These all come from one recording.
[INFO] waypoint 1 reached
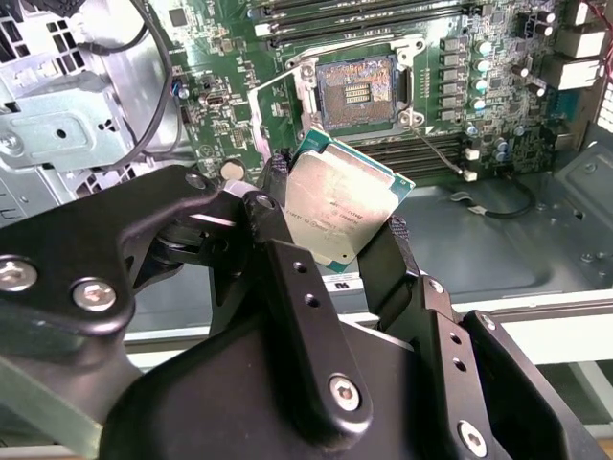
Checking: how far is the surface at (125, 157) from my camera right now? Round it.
25cm
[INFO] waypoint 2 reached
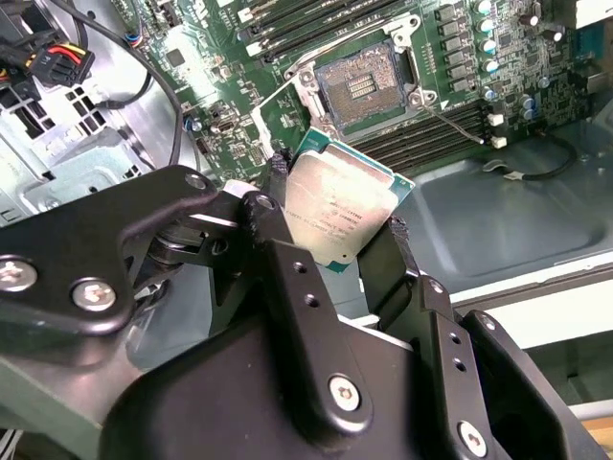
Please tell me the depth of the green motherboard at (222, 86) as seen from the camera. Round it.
29cm
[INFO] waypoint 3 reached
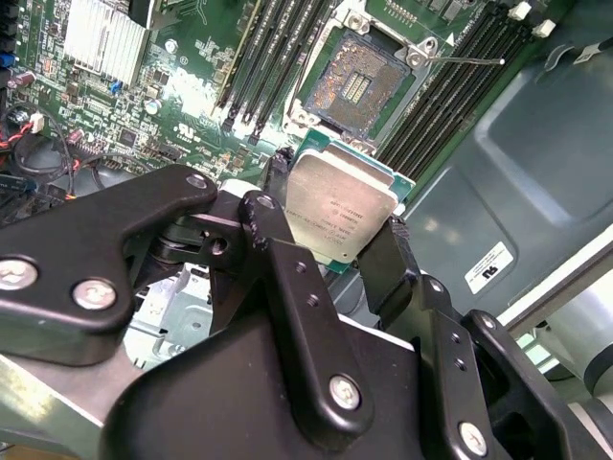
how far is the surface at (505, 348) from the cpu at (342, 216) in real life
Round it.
7cm
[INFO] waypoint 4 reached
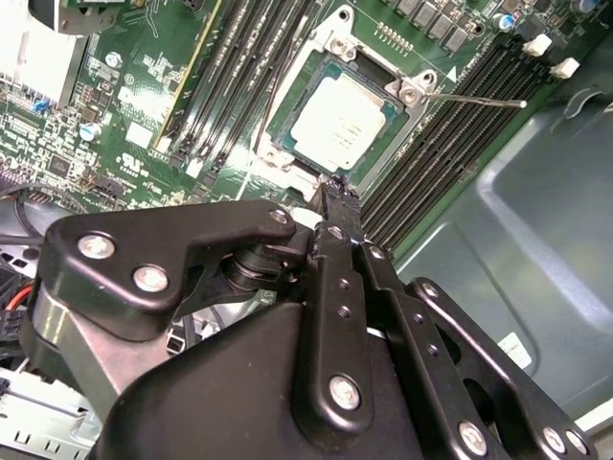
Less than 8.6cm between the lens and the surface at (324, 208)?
No
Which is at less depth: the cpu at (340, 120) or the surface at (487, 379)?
The surface at (487, 379)
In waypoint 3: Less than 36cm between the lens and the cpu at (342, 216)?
Yes
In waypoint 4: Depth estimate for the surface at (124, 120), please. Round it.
22cm
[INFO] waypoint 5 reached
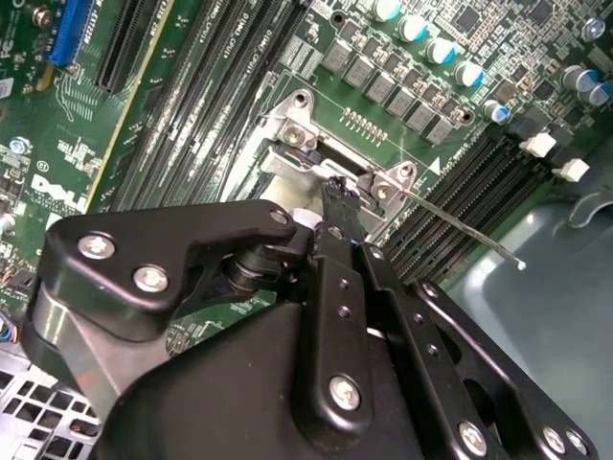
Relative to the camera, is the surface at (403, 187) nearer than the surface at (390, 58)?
No
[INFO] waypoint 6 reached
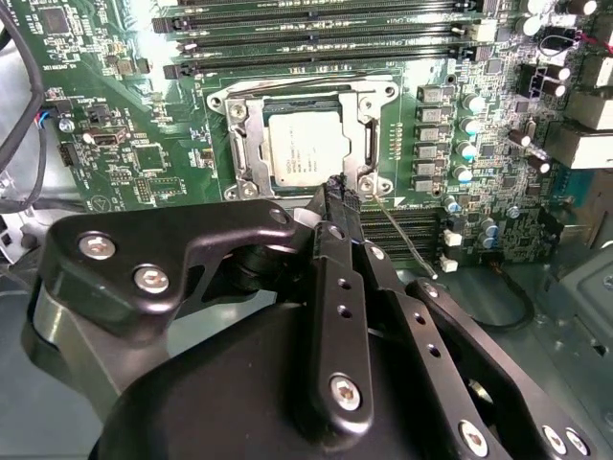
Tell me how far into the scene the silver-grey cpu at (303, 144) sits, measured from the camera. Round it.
21cm
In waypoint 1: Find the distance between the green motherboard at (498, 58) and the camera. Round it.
28cm
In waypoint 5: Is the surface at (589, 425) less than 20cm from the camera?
Yes
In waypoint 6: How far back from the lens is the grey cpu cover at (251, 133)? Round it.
21cm
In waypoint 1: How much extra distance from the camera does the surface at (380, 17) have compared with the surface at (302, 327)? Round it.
19cm
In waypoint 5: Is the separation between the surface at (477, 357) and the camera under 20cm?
Yes
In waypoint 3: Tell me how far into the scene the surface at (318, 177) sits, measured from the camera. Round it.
14cm
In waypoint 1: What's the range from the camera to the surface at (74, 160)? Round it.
24cm
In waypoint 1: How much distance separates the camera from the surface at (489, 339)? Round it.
10cm
